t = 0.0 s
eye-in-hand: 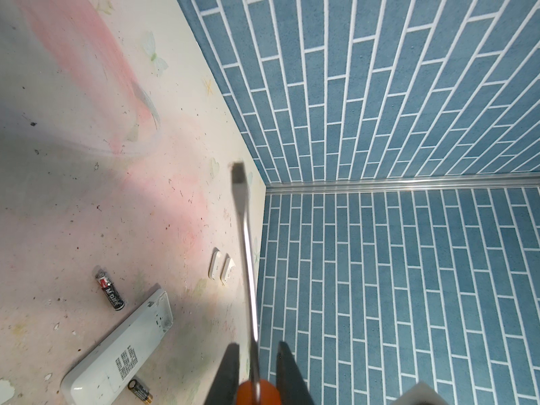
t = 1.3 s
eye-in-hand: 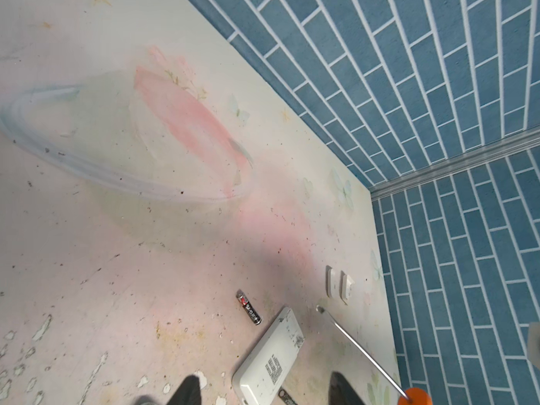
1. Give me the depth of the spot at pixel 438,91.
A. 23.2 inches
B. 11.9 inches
A
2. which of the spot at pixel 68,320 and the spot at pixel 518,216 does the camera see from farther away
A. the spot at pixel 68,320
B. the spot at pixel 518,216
B
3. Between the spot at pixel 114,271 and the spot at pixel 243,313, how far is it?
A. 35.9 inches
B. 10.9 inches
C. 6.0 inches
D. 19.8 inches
C
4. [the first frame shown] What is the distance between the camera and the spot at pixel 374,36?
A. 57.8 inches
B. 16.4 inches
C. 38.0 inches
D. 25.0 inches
B
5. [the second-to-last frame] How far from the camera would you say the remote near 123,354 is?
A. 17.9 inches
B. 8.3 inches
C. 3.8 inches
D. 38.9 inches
B
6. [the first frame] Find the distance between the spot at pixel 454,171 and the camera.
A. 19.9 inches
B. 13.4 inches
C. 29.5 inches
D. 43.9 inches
C
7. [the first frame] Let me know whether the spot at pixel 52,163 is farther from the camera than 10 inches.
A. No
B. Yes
A
